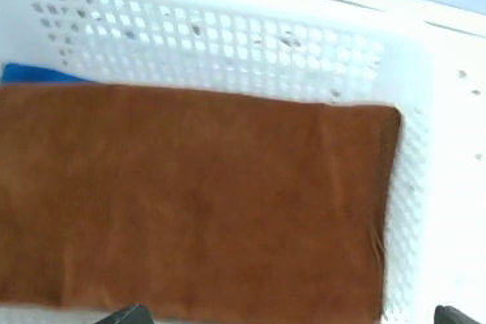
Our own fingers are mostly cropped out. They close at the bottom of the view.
From the end effector fingertips to the white basket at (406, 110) it is 9.4 inches.
From the end effector fingertips to the folded brown towel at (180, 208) it is 9.2 inches.
